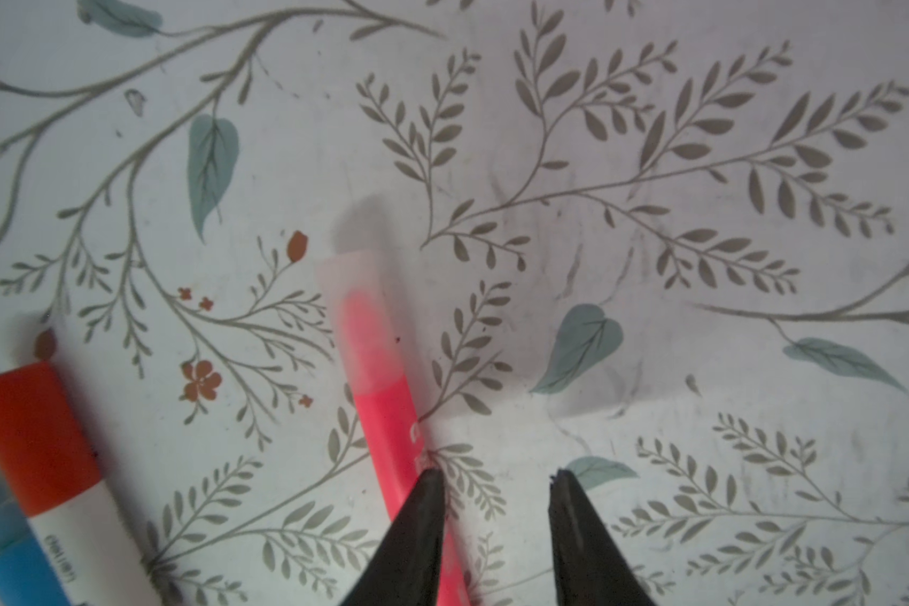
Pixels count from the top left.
A lid slides in horizontally and hides the translucent cap at (357, 285) only after hiding the white pen at (94, 534). From which side of the image does it enter: left or right?
left
Suppose the white pen at (94, 534) stays put and the pink pen at (380, 397) gets nudged away from it. Seen from the camera, does the pink pen at (380, 397) slide left or right?
right
Cropping away the upper part of the picture bit by bit, which of the pink pen at (380, 397) or the translucent cap at (357, 285) is the last to remain?
the pink pen
